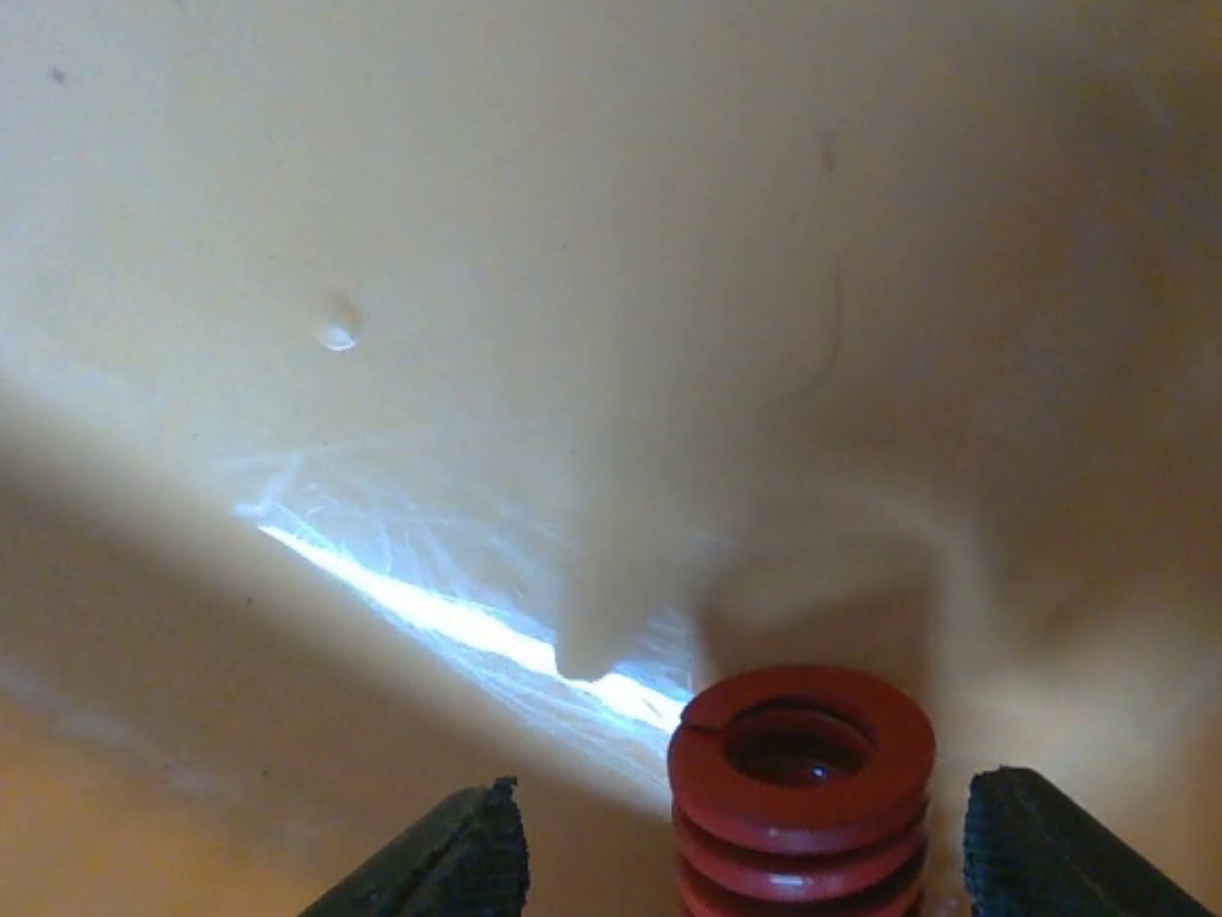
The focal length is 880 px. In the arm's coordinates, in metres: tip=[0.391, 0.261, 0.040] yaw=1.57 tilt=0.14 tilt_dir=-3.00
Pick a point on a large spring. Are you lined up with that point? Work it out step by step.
Large spring: at (800, 767)
Where the gripper would land: (720, 823)
Gap right in the picture ≈ 0.010 m
Gap up in the picture ≈ -0.001 m
Picture right, in the arm's axes = (cos(yaw), sin(yaw)) = (cos(1.57), sin(1.57)) = (0.001, 1.000)
Picture up, in the arm's axes = (-sin(yaw), cos(yaw)) = (-1.000, 0.001)
Move = gap right × picture right + gap up × picture up = 0.010 × (0.001, 1.000) + (-0.001) × (-1.000, 0.001) = (0.001, 0.010) m
Target = tip + move = (0.391, 0.261) + (0.001, 0.010) = (0.392, 0.271) m
Distance to move = √(0.001² + 0.010²) = 0.010 m
Lined up (within 0.02 m)? 0.010 < 0.02, so yes
